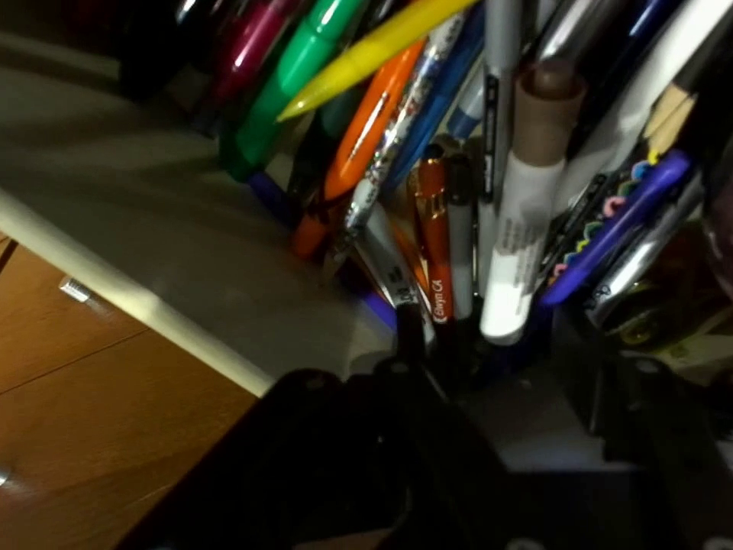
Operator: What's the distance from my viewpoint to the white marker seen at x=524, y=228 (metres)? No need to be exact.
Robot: 0.17m
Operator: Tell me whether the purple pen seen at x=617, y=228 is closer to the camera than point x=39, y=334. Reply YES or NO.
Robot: YES
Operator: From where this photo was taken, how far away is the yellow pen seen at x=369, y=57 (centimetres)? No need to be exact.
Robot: 14cm
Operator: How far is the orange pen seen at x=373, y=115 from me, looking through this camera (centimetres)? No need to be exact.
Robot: 17cm
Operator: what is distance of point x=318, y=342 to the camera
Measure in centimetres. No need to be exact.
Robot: 20cm
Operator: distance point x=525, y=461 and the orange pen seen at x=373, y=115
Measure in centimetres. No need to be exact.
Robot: 15cm
